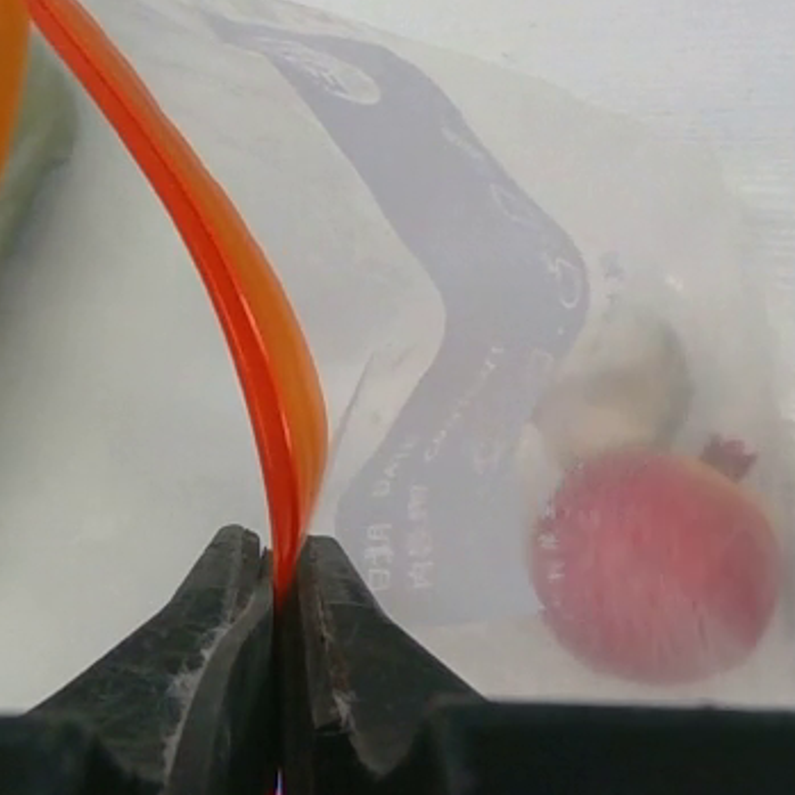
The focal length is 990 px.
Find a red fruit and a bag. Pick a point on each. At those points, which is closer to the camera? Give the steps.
Red fruit: at (652, 545), depth ≈ 34.6 cm
Bag: at (465, 249), depth ≈ 41.0 cm
Depths: 34.6 < 41.0
Answer: red fruit
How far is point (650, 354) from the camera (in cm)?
36.2
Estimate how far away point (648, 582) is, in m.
0.34
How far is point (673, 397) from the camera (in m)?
0.35
